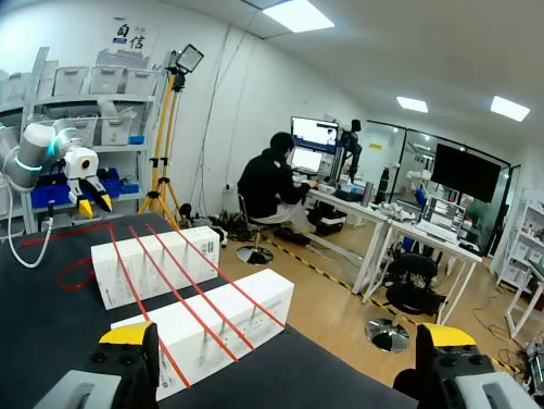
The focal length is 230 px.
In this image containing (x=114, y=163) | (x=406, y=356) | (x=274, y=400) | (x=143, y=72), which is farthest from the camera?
(x=114, y=163)

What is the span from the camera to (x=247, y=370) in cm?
28.2

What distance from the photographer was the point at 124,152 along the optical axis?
6.336ft

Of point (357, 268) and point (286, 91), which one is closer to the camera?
point (357, 268)

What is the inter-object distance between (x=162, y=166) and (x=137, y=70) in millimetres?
1123

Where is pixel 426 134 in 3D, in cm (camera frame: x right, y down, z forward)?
(374.3, -185.1, 454.8)

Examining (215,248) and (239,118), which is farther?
(239,118)

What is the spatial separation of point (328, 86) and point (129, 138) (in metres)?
3.783

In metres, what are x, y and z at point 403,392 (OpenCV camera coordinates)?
(0.333, 0.474, 0.364)

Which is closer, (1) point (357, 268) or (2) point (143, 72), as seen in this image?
(2) point (143, 72)

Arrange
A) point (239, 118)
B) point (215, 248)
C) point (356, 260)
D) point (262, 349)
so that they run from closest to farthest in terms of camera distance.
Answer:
point (262, 349) → point (215, 248) → point (356, 260) → point (239, 118)

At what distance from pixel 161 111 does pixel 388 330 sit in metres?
2.639

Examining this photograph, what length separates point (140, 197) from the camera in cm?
176.6

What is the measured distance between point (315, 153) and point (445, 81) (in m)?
2.223

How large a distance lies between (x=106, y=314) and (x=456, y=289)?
314.1 centimetres

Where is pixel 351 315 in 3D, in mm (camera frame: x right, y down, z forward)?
(602, 844, 1525)

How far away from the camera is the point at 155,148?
1735mm

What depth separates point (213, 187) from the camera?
2940 mm

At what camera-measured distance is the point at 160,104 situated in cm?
165.3

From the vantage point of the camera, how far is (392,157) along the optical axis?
5250 mm

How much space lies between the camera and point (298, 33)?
2353 millimetres

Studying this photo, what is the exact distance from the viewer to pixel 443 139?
4.281 meters

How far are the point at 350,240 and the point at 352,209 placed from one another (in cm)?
154.5
